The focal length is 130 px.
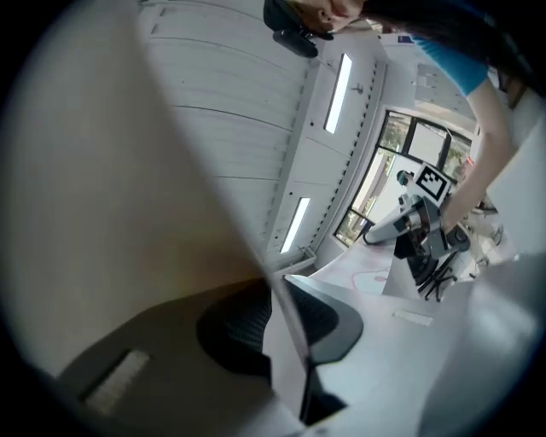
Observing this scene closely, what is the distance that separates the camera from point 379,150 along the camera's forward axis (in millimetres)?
2351

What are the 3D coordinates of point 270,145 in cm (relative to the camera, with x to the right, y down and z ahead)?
(-4.1, -91.4, 155.5)

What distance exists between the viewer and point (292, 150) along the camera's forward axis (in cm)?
164.8

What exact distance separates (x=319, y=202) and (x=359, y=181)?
1.21 meters

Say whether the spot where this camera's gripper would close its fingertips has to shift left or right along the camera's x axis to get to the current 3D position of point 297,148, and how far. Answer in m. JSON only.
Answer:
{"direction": "right", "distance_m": 0.301}

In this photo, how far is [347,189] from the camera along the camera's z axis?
9.163ft

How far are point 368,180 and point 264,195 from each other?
8.735 ft

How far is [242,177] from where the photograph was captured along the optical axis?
61.88 inches

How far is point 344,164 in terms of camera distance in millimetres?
2535

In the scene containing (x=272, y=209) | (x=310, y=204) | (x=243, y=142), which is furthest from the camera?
(x=310, y=204)

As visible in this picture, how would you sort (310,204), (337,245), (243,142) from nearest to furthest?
1. (243,142)
2. (310,204)
3. (337,245)

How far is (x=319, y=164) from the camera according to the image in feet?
7.05

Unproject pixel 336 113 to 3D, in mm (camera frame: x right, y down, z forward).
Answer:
(825, -1353, 1330)

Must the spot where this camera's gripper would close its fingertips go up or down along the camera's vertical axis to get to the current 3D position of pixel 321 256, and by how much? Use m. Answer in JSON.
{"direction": "down", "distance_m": 1.178}

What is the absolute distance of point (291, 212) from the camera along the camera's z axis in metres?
2.32

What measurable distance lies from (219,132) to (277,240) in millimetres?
1991

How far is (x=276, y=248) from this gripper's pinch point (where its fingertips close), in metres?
2.57

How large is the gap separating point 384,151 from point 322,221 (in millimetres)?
2280

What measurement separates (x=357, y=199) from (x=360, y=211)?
1.056ft

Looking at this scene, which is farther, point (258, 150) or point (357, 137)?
point (357, 137)

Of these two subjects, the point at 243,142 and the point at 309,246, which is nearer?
the point at 243,142

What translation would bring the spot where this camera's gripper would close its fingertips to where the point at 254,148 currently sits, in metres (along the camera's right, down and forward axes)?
(-0.246, -0.876, 1.365)

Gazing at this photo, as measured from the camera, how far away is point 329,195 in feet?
9.01

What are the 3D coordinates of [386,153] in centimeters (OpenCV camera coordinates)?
(259.5, -143.4, 221.5)

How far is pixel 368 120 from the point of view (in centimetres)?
210.3

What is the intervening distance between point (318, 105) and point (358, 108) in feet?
4.66

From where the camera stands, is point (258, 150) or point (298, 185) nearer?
point (258, 150)
